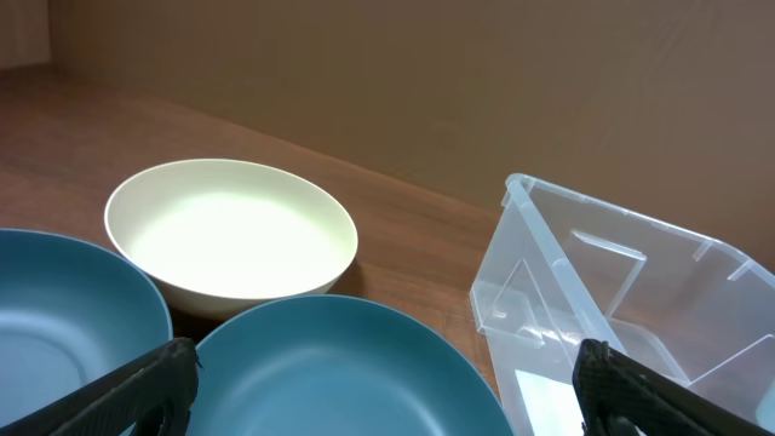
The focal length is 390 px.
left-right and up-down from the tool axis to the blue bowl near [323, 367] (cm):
4.6 to the left, 15.0 down
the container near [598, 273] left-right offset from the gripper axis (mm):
241 to the right
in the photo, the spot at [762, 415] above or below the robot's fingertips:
below
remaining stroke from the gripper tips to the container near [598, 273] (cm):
30.4
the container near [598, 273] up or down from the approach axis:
down
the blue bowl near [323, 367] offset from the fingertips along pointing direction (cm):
13.7
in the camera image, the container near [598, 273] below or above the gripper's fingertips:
above
